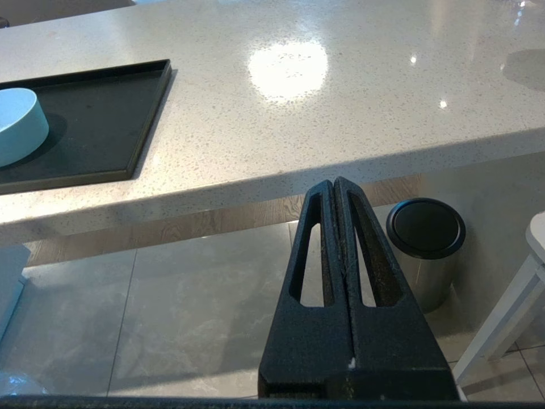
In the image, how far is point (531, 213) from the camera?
667 millimetres

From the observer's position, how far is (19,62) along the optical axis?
0.70 metres

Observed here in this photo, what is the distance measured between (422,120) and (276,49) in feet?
0.92

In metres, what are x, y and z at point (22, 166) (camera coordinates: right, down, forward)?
(-0.306, -0.047, 0.475)

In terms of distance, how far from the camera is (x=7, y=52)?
74.1 centimetres

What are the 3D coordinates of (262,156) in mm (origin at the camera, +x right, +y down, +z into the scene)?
(-10, -54, 414)

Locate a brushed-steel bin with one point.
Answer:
(425, 250)

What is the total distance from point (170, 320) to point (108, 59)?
855mm

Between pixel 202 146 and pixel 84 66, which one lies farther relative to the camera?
pixel 84 66

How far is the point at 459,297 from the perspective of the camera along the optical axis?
106.8cm

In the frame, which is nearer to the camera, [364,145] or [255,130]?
[364,145]

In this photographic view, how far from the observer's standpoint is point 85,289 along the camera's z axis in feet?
4.49

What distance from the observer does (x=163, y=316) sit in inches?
48.84

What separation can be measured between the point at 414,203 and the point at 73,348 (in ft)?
3.81

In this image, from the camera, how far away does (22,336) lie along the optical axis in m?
1.29

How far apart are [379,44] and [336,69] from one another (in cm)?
9.2

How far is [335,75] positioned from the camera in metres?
0.50

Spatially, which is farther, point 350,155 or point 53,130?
point 53,130
